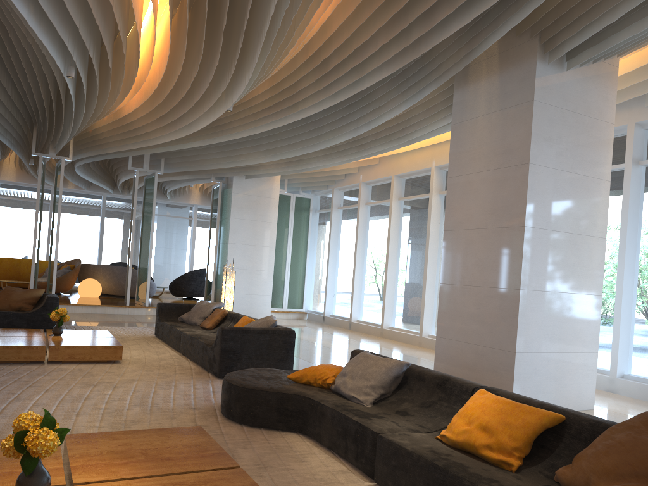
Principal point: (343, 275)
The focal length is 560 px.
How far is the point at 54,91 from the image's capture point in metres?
8.93

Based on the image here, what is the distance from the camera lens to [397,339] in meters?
11.6

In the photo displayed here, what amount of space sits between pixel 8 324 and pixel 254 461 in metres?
6.87

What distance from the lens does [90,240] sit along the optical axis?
19423 mm

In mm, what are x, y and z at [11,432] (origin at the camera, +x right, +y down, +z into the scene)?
(-2289, 1082, 3865)

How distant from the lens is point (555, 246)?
18.9 feet

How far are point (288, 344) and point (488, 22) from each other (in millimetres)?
3970

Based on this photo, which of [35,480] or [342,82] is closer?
[35,480]

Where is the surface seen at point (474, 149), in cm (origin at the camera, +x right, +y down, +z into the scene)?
(146, -140, 624)

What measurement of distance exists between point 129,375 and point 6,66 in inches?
215

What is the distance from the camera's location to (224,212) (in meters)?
14.3

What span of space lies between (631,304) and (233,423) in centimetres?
549

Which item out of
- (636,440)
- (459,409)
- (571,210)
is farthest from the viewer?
(571,210)

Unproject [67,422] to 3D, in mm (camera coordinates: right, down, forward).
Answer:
(-2063, 1099, 4194)

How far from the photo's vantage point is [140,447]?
3093mm

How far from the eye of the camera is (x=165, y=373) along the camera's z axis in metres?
6.36

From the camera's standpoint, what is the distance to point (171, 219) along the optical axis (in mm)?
20713

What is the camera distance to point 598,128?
19.7ft

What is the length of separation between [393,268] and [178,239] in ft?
37.4

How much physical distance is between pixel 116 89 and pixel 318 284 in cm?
765

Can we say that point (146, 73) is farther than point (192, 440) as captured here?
Yes

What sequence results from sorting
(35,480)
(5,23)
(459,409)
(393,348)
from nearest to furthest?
(35,480)
(459,409)
(5,23)
(393,348)
